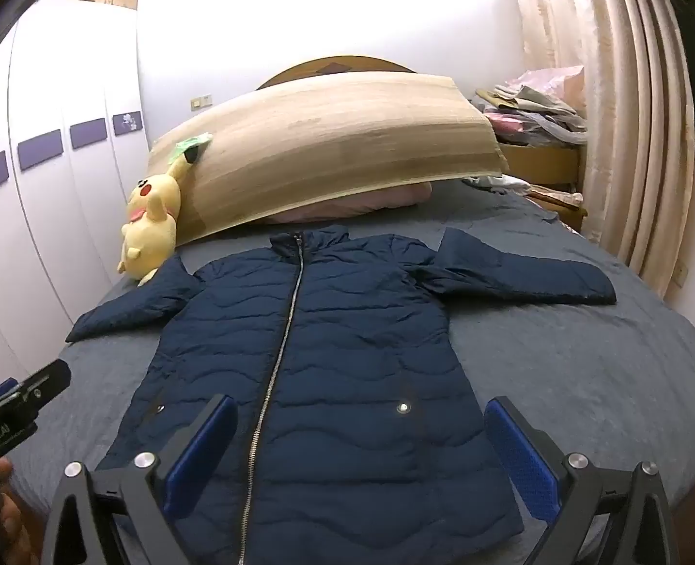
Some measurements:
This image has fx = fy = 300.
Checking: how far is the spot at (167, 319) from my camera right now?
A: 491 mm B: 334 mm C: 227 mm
A
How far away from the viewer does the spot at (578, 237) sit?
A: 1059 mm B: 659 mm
B
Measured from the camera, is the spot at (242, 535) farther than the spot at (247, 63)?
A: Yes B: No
B
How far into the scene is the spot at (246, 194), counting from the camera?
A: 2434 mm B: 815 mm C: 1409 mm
B
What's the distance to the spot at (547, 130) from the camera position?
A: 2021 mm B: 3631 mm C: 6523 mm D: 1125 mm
D
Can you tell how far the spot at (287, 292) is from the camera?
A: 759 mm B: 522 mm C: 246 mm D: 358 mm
B
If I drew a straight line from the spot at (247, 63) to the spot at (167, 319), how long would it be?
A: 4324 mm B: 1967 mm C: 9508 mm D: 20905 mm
B
